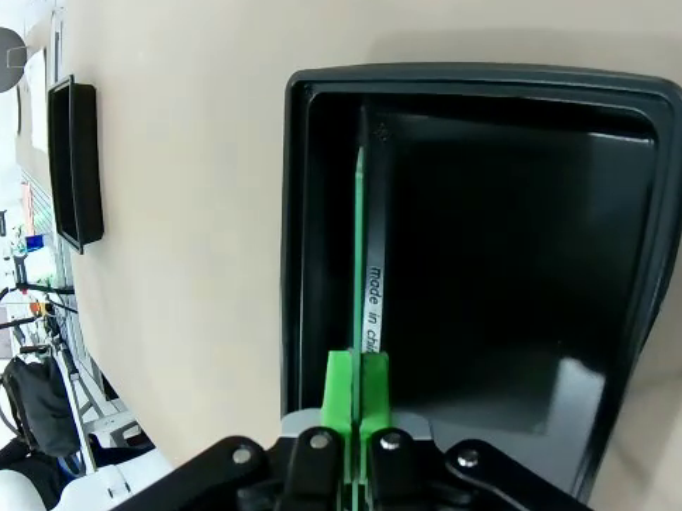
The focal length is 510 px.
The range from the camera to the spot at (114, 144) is 44 centimetres.
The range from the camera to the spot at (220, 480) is 9 centimetres.
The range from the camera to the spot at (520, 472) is 9 centimetres.
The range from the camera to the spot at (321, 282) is 20 centimetres.
